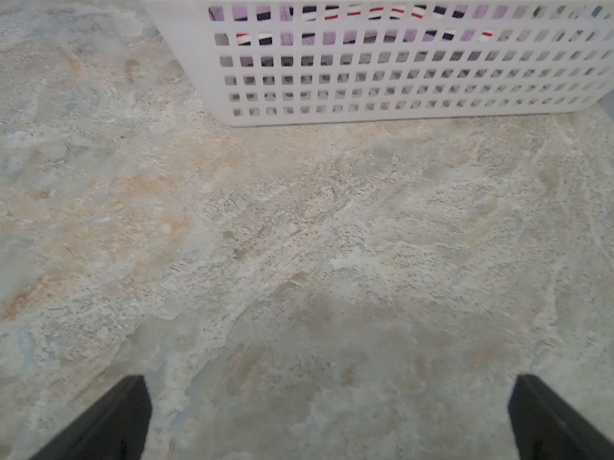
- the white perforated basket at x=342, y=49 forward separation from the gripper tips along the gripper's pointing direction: 14.2 cm
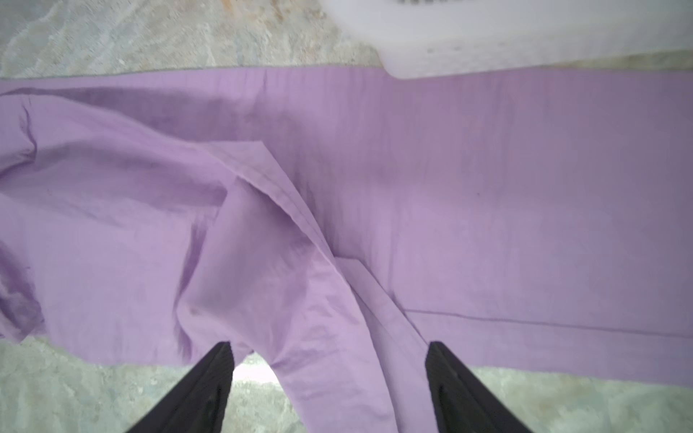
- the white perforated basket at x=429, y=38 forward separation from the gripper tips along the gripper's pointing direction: 3.7 cm
